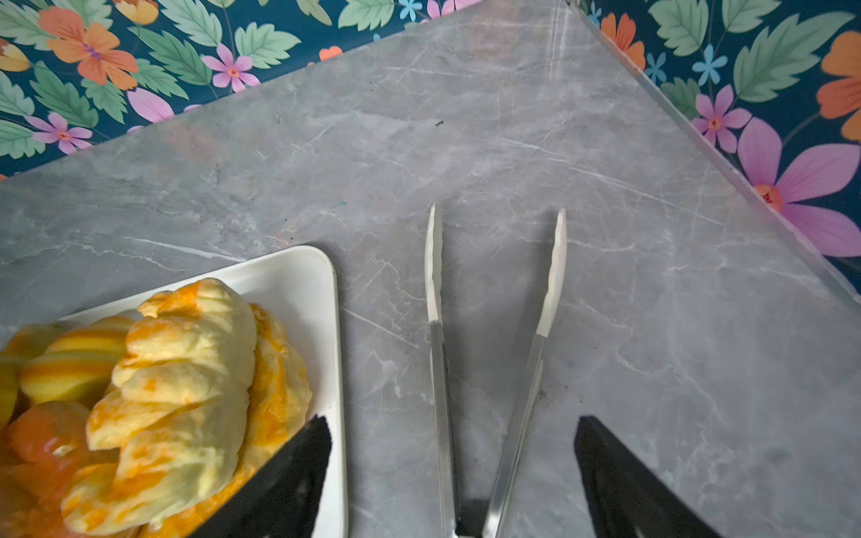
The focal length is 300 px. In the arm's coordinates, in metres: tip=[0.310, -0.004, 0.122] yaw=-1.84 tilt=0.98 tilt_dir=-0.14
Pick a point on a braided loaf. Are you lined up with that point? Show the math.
Braided loaf: pixel (177, 395)
Where the gripper would land if lowered vertically: (481, 433)
Error right in the image ~ -0.135 m
Error up in the image ~ 0.017 m
Image right, in the arm's axes = (cos(yaw), sin(yaw)) = (cos(-1.84), sin(-1.84)) = (-0.266, -0.964)
Image up, in the arm's axes = (-sin(yaw), cos(yaw)) = (0.964, -0.266)
Move = error right * image right + error up * image up = -0.135 * (-0.266, -0.964) + 0.017 * (0.964, -0.266) = (0.052, 0.126) m
New position = tip + move = (0.310, -0.004) + (0.052, 0.126) = (0.362, 0.122) m
Length of the move = sqrt(0.052**2 + 0.126**2) = 0.136 m
Lined up (within 0.02 m)? 0.136 >= 0.02, so no
